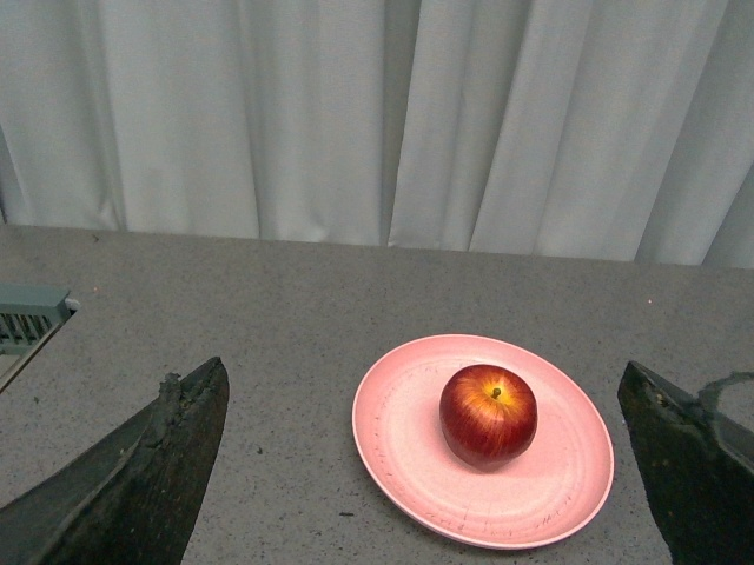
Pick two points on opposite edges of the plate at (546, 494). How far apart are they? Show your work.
Physical size ≈ 22.1 cm
Edges: (355, 399), (610, 484)
Size in pixels = √((610 - 355)² + (484 - 399)²) = 269 px
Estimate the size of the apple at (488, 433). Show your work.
Physical size ≈ 8.4 cm
Edges: (488, 365), (488, 470)
Size in pixels = 470 - 365 = 105 px
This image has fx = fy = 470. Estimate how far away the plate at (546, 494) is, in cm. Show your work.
Depth = focal length · physical size / size in pixels = 470 · 22.1 / 269 = 38.6 cm
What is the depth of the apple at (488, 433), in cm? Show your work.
Depth = focal length · physical size / size in pixels = 470 · 8.4 / 105 = 37.6 cm
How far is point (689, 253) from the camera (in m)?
0.733
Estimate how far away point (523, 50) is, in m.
0.559
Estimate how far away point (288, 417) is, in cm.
44.0
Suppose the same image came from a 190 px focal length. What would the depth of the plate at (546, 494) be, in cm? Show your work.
Depth = focal length · physical size / size in pixels = 190 · 22.1 / 269 = 15.6 cm
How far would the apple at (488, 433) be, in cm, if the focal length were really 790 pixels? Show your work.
Depth = focal length · physical size / size in pixels = 790 · 8.4 / 105 = 63.2 cm
